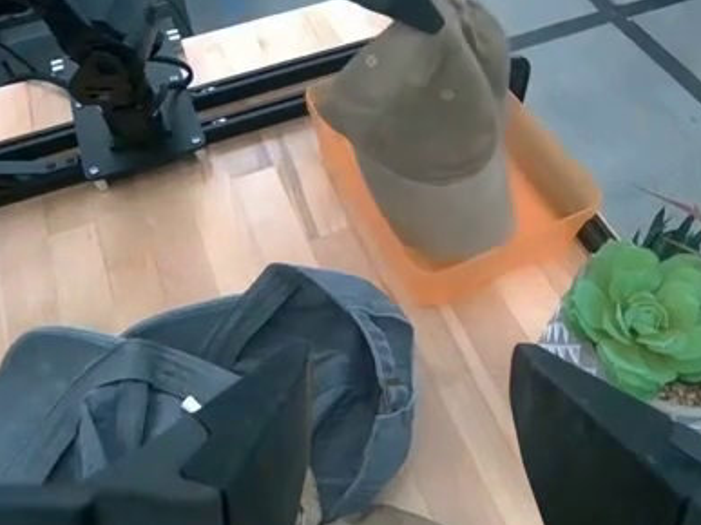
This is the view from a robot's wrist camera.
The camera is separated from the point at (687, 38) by 2.044 m.
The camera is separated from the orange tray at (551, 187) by 0.564 m.
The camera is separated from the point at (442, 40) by 0.428 m.
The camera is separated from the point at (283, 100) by 0.681 m.
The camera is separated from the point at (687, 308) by 0.342 m.
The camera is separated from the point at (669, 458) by 0.062 m.
